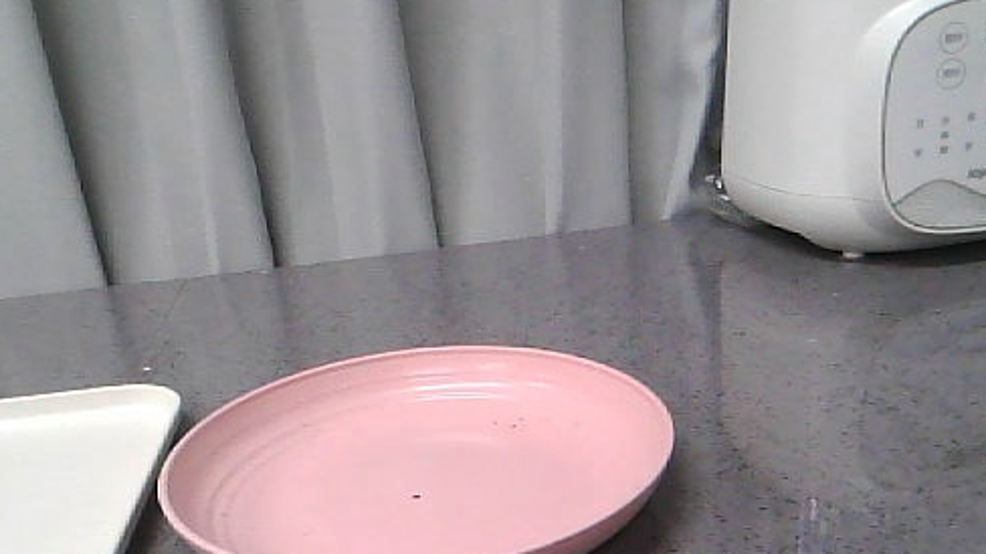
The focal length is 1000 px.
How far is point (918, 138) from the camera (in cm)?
57.9
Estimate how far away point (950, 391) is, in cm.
45.5
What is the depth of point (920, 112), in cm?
57.3
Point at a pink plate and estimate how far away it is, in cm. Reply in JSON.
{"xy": [435, 474], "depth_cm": 41.2}
